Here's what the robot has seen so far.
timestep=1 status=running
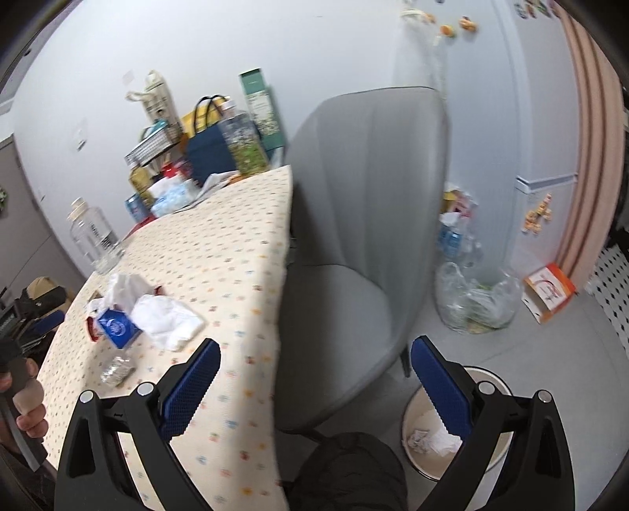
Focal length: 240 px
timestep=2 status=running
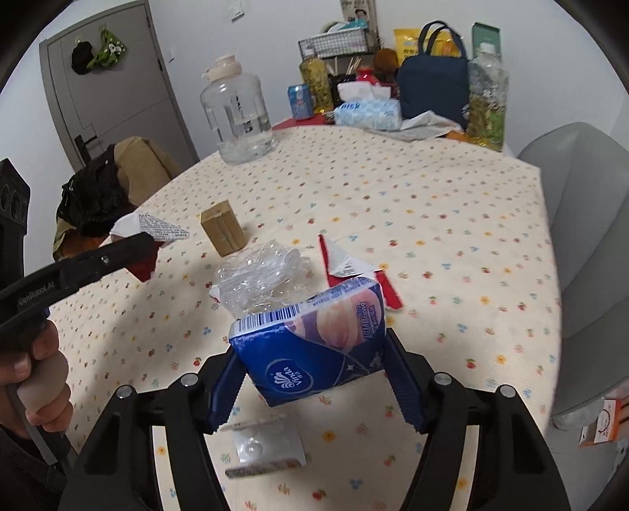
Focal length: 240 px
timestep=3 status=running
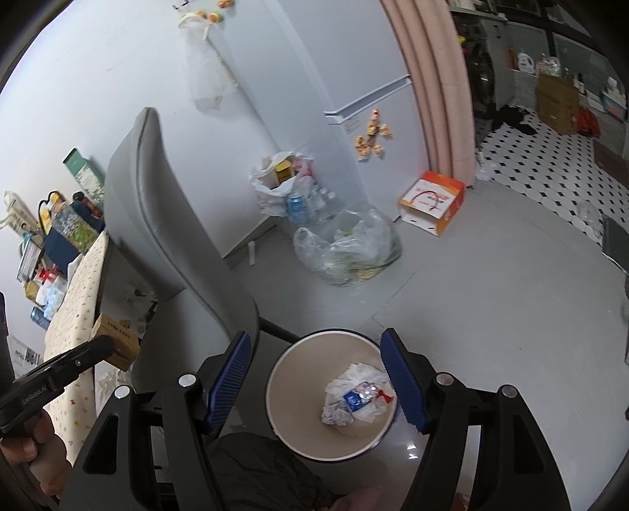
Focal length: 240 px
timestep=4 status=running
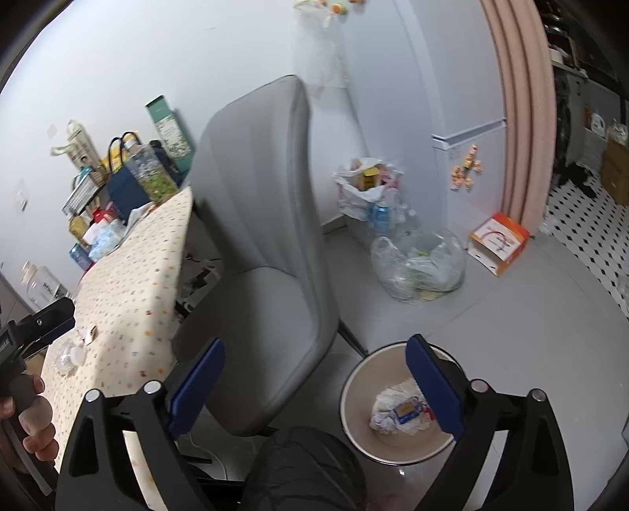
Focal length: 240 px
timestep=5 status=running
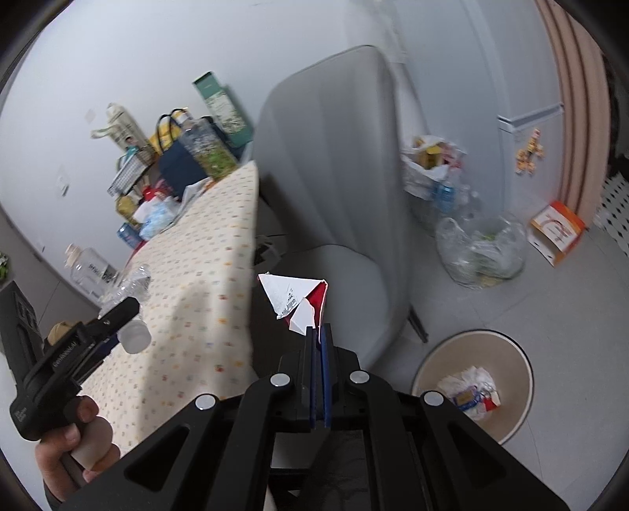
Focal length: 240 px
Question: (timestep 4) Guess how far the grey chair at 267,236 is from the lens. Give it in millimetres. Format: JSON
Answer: {"value_mm": 607}

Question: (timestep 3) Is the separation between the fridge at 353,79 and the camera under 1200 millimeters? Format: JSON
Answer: {"value": true}

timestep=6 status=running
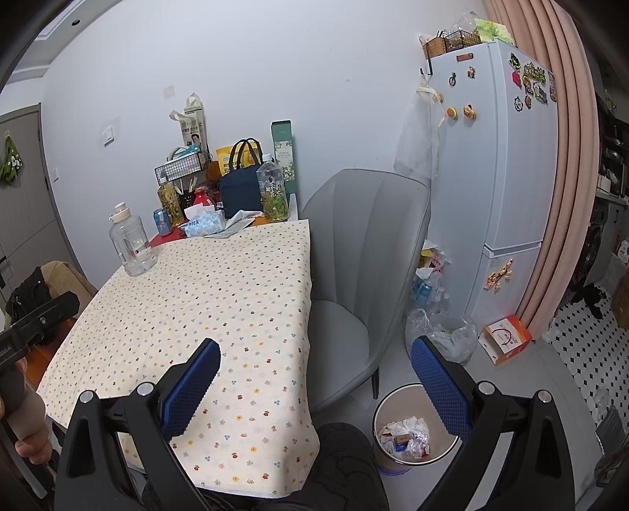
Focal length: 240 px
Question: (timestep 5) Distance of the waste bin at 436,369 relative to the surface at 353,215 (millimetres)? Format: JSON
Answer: {"value_mm": 392}

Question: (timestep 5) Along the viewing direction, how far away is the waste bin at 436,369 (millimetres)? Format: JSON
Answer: {"value_mm": 446}

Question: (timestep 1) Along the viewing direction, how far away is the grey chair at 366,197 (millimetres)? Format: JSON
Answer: {"value_mm": 520}

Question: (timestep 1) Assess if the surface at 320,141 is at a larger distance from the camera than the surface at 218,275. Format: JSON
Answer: {"value": true}

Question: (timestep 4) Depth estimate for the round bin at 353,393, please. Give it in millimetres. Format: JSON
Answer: {"value_mm": 445}

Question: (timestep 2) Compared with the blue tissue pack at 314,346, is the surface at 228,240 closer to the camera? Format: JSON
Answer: {"value": false}

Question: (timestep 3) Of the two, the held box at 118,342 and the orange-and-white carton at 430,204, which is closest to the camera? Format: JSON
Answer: {"value": "held box"}

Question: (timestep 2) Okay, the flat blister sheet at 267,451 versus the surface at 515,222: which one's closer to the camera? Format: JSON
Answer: {"value": "flat blister sheet at 267,451"}

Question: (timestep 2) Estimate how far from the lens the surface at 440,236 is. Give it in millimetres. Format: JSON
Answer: {"value_mm": 208}

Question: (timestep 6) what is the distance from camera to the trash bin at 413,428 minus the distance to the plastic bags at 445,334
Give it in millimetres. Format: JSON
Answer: {"value_mm": -308}

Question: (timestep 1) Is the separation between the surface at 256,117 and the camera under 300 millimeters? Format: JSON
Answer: {"value": false}

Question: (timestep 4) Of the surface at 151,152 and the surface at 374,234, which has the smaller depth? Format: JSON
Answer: {"value": "surface at 151,152"}

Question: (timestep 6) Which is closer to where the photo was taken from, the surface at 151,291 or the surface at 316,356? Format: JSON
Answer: {"value": "surface at 151,291"}

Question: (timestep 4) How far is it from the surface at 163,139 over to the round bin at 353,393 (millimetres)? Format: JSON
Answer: {"value_mm": 1068}

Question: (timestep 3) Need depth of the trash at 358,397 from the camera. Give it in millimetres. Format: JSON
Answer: {"value_mm": 532}

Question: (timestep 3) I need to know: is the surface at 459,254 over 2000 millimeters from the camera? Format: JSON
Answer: {"value": false}

